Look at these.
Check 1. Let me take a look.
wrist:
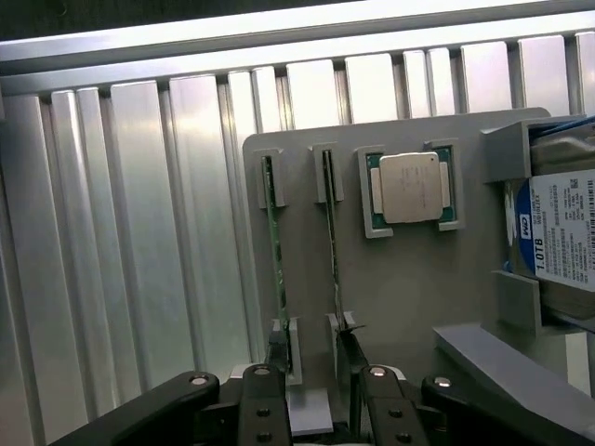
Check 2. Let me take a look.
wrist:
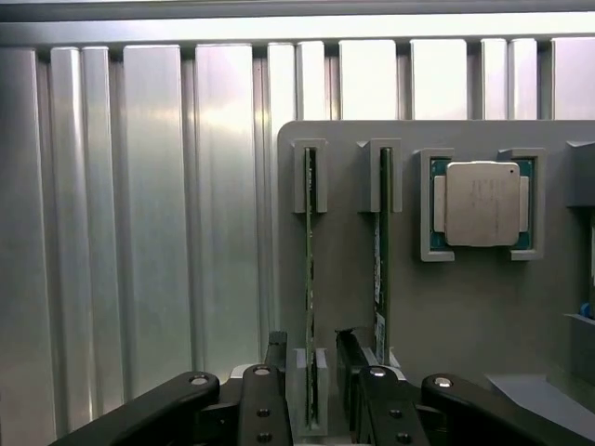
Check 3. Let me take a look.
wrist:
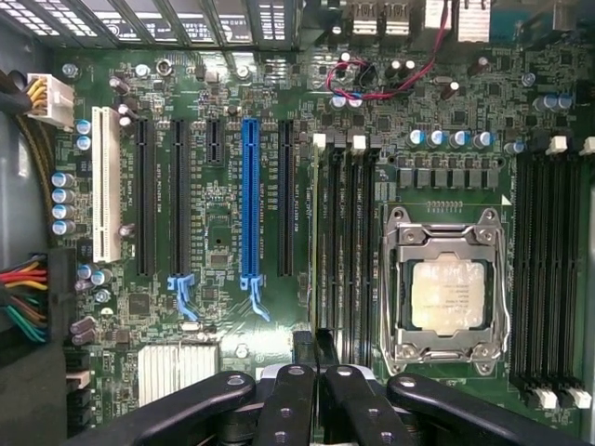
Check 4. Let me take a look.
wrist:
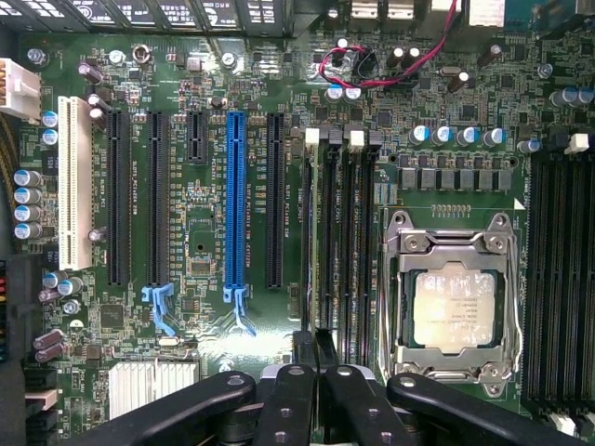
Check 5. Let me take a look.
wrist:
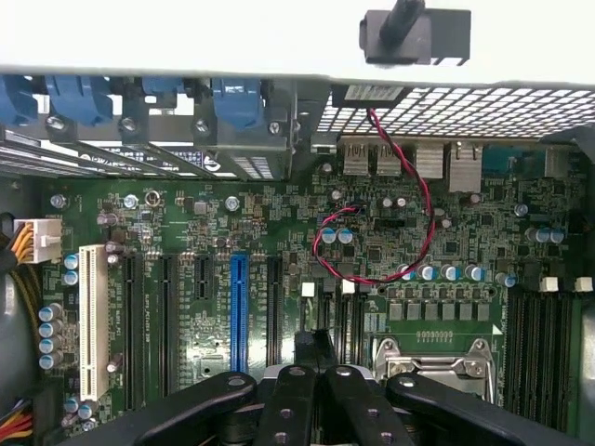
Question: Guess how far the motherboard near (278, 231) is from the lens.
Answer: 8 inches.

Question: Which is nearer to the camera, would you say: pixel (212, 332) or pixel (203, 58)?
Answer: Pixel (203, 58).

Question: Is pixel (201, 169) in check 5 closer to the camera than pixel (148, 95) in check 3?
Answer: Yes.

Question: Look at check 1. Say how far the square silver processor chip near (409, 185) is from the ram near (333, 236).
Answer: 2 inches.

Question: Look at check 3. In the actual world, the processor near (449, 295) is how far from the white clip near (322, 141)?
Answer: 5 inches.

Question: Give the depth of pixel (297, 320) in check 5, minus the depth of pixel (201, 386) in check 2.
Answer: 5 inches.

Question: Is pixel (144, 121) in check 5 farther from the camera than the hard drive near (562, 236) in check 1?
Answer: No.

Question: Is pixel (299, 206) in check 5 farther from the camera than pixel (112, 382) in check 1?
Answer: No.

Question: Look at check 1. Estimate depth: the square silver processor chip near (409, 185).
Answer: 9 inches.

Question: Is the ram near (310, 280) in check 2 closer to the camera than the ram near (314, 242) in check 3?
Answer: Yes.

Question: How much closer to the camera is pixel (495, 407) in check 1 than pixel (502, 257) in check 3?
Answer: 5 inches.

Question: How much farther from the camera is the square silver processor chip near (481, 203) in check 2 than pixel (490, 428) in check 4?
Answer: 4 inches.

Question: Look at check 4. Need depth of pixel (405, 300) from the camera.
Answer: 8 inches.

